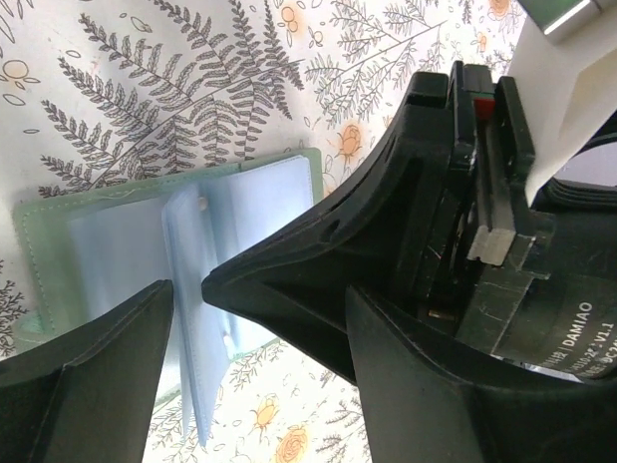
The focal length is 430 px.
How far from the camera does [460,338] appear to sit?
0.12 meters

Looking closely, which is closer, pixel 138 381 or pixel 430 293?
pixel 138 381

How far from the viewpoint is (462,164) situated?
98 millimetres

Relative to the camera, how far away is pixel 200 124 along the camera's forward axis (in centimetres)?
20.0

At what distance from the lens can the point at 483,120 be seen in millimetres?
119

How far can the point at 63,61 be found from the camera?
155mm

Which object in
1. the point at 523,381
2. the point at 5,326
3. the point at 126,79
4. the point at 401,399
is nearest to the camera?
the point at 523,381

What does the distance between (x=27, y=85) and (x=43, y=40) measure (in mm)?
18

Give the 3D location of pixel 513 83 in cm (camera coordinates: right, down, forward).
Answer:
(5.6, -4.1, 12.3)

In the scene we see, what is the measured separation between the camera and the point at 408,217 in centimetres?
11.2

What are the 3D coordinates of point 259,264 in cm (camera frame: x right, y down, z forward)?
(-1.8, 1.2, 15.6)

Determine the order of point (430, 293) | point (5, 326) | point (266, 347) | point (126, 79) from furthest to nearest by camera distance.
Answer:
point (266, 347), point (126, 79), point (5, 326), point (430, 293)

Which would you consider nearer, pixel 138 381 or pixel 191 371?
pixel 138 381

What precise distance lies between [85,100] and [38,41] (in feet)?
0.08

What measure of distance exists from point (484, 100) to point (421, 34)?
0.743ft

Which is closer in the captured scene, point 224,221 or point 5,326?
point 5,326

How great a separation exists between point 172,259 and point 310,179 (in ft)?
0.32

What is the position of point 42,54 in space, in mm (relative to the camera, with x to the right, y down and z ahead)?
(-99, -66, 150)

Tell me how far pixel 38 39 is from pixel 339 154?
0.17 metres

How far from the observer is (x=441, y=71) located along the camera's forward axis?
1.107 feet

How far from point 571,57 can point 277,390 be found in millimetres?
222

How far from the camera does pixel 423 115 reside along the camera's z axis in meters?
0.11

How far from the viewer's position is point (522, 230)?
0.09m
